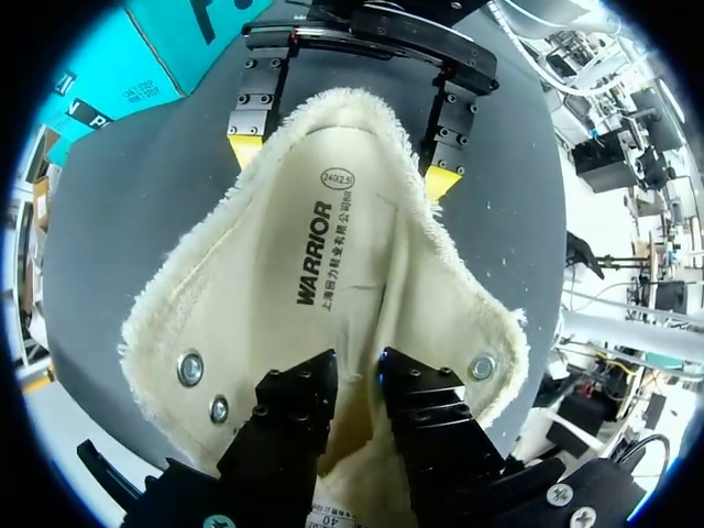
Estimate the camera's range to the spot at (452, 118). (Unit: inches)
3.8
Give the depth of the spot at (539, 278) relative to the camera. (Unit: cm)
15.8
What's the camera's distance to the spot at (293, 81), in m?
0.127
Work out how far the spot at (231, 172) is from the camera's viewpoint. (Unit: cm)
12.4
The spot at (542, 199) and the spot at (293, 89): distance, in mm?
232
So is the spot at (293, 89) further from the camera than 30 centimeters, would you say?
No
